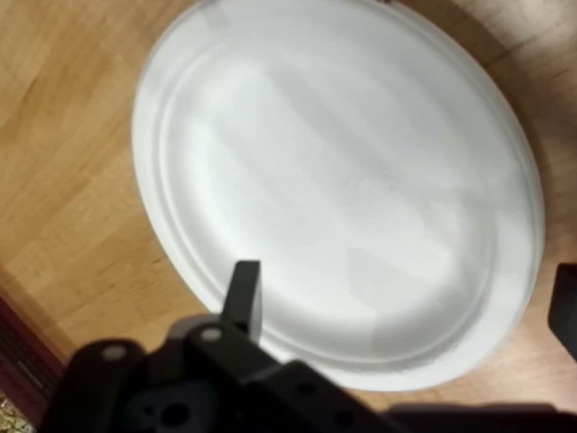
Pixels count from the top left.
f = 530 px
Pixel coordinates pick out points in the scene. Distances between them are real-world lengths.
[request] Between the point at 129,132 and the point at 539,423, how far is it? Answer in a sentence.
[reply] That's roughly 20.0 centimeters.
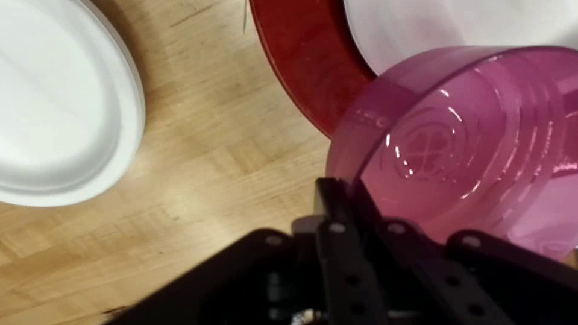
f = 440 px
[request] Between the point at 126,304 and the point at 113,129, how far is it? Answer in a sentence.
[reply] That's roughly 18.3 centimeters.
